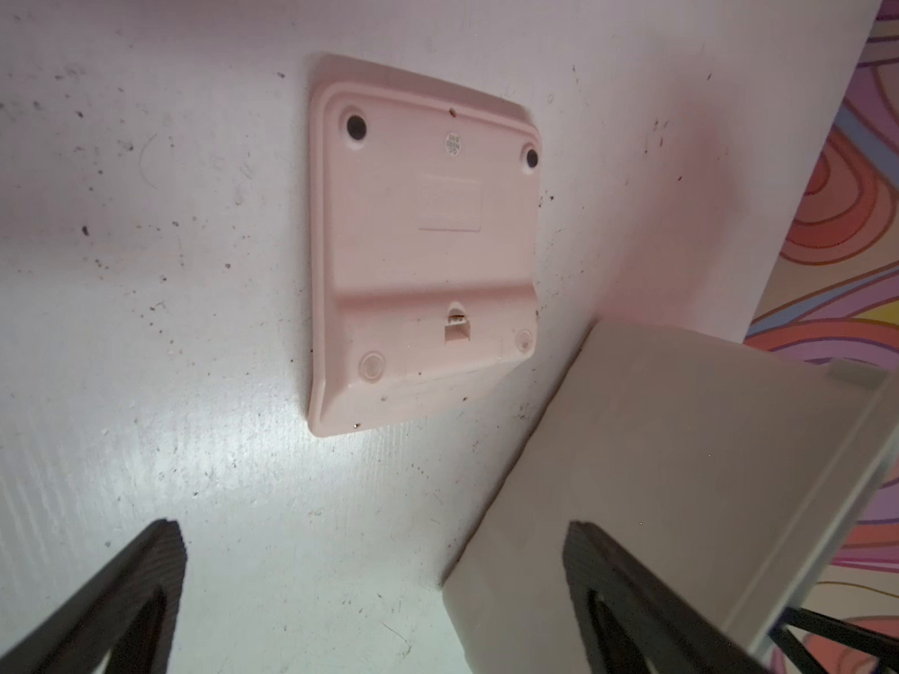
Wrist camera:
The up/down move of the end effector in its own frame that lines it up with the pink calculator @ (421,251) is 44 millimeters up.
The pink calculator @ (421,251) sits 106 millimeters from the gripper's fingertips.
